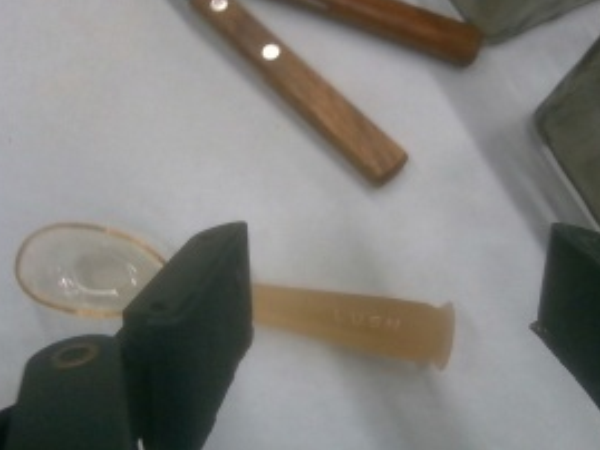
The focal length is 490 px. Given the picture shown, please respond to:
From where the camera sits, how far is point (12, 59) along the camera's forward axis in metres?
0.19

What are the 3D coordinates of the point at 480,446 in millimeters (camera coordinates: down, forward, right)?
(70, 148, 57)

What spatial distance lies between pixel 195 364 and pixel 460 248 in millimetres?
119

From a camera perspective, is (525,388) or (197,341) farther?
(525,388)

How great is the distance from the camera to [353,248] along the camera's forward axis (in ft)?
0.55

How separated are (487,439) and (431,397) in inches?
0.86

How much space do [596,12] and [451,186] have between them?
0.11m

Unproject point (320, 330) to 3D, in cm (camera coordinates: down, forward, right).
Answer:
(3.2, 14.7, 0.6)

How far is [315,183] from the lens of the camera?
0.17 meters

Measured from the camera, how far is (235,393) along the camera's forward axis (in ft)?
0.51

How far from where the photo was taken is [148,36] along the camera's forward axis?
190mm

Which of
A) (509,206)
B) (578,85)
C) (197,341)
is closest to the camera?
(197,341)

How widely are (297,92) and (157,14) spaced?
68mm

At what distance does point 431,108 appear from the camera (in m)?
0.18

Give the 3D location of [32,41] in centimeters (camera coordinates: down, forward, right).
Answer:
(-6.8, 18.9, -9.8)

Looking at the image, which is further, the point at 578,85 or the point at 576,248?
the point at 578,85

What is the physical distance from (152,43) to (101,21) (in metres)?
0.02

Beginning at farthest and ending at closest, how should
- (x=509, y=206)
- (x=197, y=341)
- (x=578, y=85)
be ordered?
1. (x=509, y=206)
2. (x=578, y=85)
3. (x=197, y=341)

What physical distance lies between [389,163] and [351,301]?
0.05 m

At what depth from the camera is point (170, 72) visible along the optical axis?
185 millimetres

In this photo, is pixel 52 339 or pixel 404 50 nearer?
pixel 52 339

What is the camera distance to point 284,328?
0.500ft

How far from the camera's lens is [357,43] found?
0.620 feet
